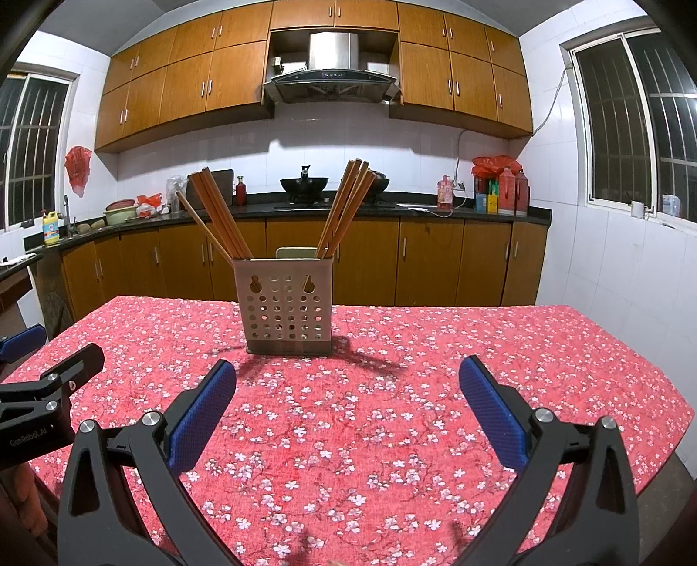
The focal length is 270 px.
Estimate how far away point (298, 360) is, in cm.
36.5
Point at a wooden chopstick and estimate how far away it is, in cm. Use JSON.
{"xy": [352, 167], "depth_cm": 26.9}
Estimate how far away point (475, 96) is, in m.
1.423
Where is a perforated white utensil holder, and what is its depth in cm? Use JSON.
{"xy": [284, 295], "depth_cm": 34.5}
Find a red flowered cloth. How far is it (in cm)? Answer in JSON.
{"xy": [356, 456], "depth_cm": 21.3}
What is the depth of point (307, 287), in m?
0.350
